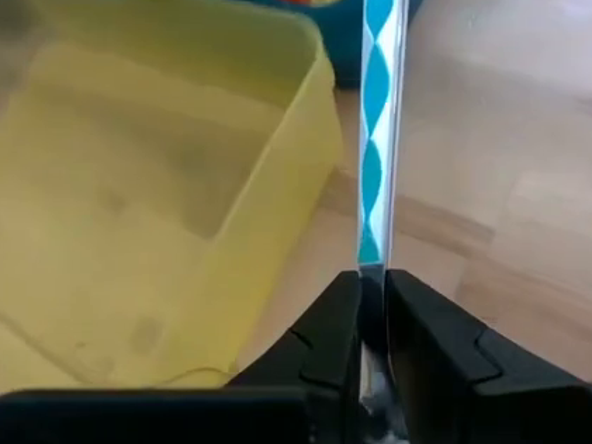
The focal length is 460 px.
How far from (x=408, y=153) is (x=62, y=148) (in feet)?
0.687

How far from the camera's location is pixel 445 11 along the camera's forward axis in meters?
0.229

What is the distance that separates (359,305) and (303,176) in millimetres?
114

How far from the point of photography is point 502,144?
19.6 centimetres

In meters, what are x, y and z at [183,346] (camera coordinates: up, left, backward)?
(-0.057, 0.051, -0.217)

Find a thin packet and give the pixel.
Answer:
(374,151)

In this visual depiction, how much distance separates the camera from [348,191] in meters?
0.214

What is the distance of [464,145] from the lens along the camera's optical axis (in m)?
0.202

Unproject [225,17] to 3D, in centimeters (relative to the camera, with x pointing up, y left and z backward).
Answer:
(8.9, 3.0, -20.4)

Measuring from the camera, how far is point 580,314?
0.164m

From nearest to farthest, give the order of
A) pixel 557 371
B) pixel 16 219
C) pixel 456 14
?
pixel 557 371
pixel 456 14
pixel 16 219

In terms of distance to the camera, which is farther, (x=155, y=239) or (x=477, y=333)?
(x=155, y=239)

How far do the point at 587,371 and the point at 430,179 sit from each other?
0.320 feet

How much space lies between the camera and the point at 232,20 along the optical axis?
0.663 feet

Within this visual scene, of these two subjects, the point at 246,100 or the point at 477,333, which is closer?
the point at 477,333

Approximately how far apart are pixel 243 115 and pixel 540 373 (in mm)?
215

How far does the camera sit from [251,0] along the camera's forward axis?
0.208 metres

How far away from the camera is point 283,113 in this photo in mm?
241
